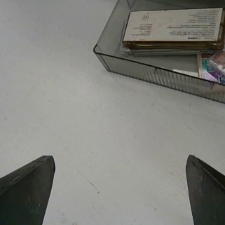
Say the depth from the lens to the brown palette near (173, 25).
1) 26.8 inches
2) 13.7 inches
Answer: 2
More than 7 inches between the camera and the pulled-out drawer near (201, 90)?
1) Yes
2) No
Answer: 1
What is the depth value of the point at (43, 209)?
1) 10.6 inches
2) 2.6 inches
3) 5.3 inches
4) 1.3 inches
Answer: 3
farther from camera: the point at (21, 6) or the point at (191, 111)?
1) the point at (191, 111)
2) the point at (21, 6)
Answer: 2
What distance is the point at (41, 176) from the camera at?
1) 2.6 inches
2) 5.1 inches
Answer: 2
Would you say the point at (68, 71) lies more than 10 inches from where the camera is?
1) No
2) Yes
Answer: 2
